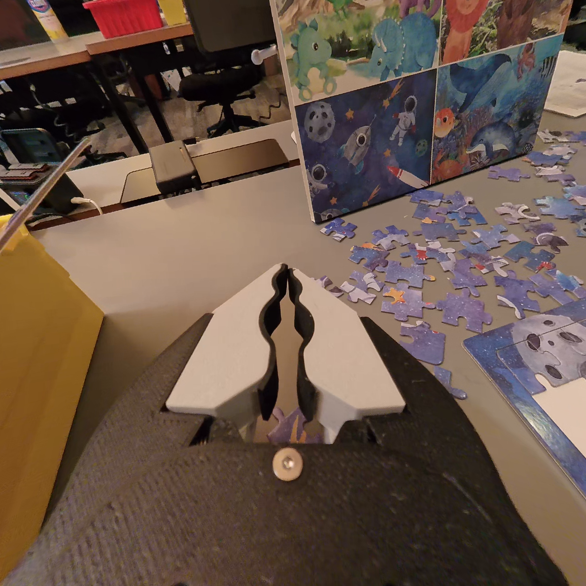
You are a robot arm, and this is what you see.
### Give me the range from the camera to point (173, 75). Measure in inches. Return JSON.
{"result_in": 120.0}

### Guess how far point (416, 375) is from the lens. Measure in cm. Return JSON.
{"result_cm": 7.3}

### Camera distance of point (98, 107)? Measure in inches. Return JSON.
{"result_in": 61.8}

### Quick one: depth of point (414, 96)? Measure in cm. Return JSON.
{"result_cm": 25.0}

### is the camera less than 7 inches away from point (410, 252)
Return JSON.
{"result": false}

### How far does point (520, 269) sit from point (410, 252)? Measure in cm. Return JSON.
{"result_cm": 8.9}

